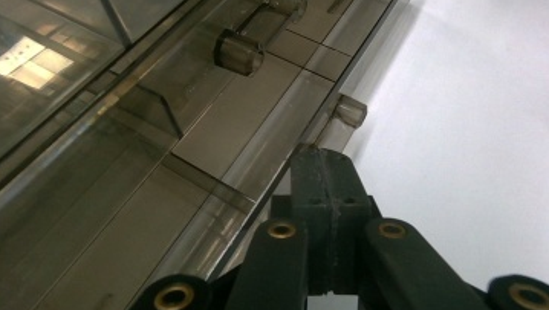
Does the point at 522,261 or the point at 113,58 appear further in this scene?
the point at 522,261

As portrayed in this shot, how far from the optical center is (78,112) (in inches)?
2.39

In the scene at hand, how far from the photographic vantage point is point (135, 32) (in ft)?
0.211

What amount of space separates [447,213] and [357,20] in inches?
4.17

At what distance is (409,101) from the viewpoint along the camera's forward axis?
14.6 cm

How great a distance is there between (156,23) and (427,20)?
0.504ft

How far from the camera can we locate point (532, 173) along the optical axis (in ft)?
0.428

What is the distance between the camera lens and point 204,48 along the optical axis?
0.273 ft

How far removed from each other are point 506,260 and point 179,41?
12.8cm

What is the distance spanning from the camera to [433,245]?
0.116 metres

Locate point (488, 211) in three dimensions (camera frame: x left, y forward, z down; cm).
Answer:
(-8.1, 12.3, 2.2)

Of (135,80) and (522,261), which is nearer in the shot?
(135,80)

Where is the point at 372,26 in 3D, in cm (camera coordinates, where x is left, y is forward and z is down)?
(-5.0, 16.8, -6.6)

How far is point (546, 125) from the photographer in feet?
0.465

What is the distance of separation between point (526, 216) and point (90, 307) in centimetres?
15.6

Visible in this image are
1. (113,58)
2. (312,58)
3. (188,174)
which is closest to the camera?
(113,58)

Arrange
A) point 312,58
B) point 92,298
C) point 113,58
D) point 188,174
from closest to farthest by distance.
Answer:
point 113,58, point 92,298, point 188,174, point 312,58

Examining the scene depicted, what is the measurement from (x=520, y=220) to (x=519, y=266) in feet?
0.058

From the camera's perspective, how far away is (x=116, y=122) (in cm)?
6.9

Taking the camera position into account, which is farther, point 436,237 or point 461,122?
point 461,122

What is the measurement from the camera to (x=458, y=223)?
0.120 meters

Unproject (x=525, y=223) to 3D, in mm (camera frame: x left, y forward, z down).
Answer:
(-94, 121, 26)

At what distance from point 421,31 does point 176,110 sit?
140mm
